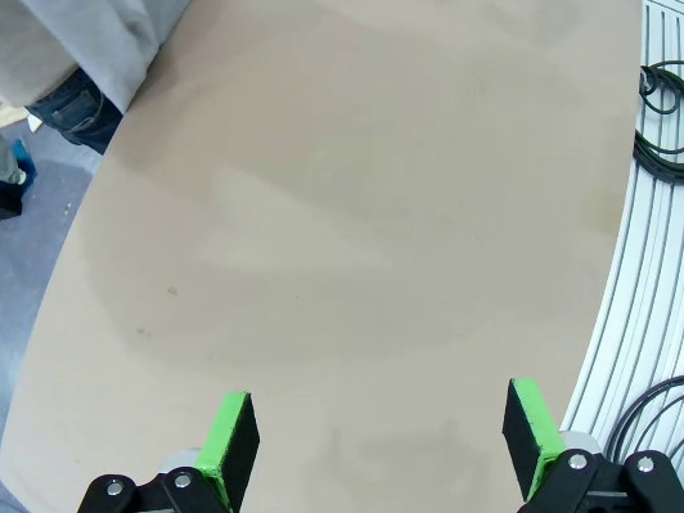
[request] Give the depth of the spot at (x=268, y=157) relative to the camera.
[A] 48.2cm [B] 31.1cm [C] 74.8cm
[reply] [A] 48.2cm
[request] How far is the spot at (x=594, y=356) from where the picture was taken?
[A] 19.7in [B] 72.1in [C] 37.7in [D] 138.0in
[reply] [A] 19.7in
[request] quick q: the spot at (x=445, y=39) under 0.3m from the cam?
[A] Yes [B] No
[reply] [B] No
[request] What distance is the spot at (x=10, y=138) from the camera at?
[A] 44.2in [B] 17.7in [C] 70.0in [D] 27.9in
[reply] [C] 70.0in
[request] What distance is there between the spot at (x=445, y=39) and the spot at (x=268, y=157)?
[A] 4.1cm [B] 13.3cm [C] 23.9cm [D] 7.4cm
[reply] [C] 23.9cm
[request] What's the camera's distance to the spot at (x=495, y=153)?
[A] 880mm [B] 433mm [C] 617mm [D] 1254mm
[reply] [B] 433mm
